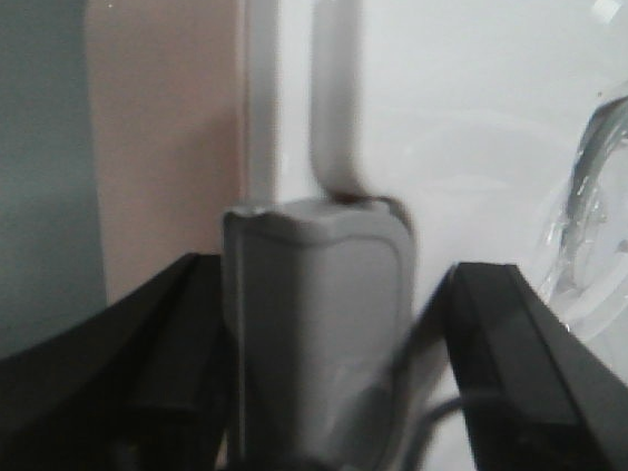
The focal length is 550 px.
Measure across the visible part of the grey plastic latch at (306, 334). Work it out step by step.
True size ≈ 3.1 cm
Edge pixels: (234, 334), (404, 334)
Size in pixels = 404 - 234 = 170 px
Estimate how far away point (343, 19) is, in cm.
8.6
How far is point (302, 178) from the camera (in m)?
0.09
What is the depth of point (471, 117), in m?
0.11
